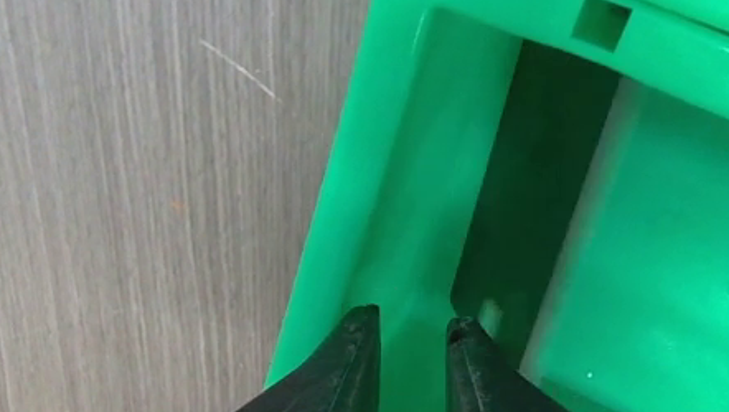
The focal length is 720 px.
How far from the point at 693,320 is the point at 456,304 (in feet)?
0.21

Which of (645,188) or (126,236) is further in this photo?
(126,236)

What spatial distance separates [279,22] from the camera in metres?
0.21

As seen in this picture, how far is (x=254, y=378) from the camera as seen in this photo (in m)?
0.25

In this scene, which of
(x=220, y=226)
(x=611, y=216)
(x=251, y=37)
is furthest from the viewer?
(x=220, y=226)

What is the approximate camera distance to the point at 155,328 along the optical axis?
0.26 meters

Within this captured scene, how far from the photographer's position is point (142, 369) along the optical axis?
27.2 centimetres

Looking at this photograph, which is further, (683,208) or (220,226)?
(220,226)

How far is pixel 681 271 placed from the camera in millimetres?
177

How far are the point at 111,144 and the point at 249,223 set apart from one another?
0.179 ft

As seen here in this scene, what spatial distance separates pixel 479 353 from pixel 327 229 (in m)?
0.04

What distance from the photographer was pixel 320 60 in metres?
0.21

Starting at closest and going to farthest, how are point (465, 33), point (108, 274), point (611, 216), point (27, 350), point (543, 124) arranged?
point (465, 33) → point (543, 124) → point (611, 216) → point (108, 274) → point (27, 350)

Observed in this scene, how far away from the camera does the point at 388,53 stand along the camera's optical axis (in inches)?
4.91

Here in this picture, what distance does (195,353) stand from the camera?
0.853 feet

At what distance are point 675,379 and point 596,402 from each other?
23 millimetres

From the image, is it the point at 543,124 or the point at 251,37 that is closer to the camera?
the point at 543,124

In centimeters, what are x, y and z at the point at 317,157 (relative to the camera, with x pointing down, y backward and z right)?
(-1.4, -21.6, -1.3)

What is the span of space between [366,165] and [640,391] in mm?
113

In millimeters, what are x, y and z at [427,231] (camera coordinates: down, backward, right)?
(6, -160, 15)

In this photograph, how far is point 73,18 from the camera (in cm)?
23.4

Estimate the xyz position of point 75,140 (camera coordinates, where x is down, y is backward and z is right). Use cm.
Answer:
(-2.1, -25.0, -9.6)

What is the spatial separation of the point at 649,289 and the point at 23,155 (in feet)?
0.70
